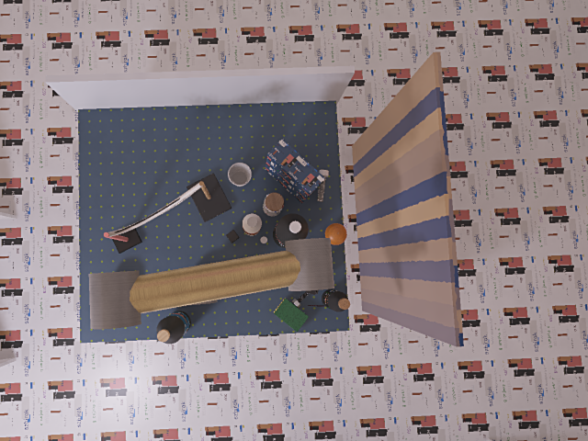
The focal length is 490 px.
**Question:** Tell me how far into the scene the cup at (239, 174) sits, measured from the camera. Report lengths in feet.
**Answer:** ~5.3 ft

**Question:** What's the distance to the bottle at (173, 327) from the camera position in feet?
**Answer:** ~4.3 ft

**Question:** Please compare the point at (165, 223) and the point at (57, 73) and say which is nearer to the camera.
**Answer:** The point at (165, 223)

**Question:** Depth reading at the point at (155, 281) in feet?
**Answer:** ~3.0 ft

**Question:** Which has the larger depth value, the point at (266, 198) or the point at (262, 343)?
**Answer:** The point at (262, 343)

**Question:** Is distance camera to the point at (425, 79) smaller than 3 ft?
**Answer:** No

